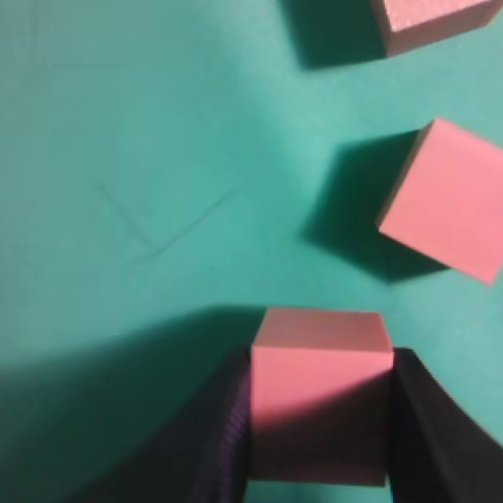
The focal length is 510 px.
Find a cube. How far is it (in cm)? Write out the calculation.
Location: (460, 206)
Opposite edges: (434, 258), (490, 144)
Span in the image = √((490 - 434)² + (258 - 144)²) = 127 px
Real span ≈ 3.0 cm
Depth = focal length × real span / span in the image = 510 × 3.0 / 127 = 12.0 cm
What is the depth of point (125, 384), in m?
0.166
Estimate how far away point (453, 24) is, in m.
0.130
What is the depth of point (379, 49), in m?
0.147
